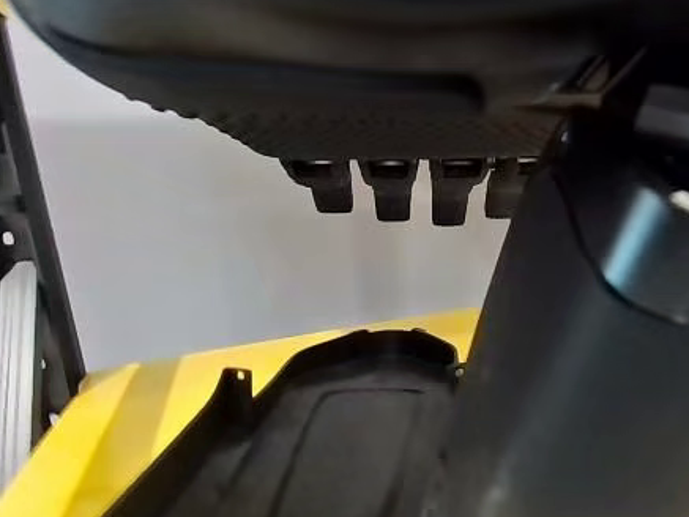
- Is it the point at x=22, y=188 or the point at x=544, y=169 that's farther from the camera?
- The point at x=22, y=188.
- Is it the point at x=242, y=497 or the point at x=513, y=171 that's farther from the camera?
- The point at x=242, y=497.
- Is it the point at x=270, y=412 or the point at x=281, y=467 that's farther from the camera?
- The point at x=270, y=412.
